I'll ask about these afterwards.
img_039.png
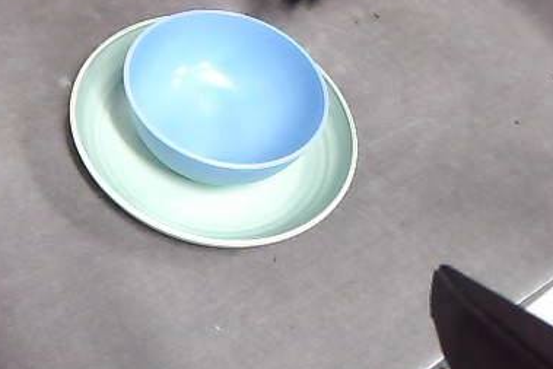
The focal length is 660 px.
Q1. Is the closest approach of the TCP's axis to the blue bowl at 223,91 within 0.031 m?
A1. Nope

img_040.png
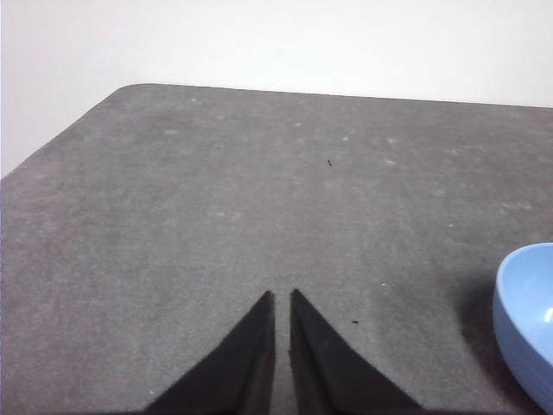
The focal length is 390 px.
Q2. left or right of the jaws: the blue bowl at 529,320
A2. Right

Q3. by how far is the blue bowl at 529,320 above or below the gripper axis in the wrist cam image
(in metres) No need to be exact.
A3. 0.09 m down

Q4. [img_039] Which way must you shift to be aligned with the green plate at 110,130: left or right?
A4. Left

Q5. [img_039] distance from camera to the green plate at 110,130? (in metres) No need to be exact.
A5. 0.46 m

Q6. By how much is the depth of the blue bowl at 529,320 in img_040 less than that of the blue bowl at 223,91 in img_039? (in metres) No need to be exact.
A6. 0.23 m

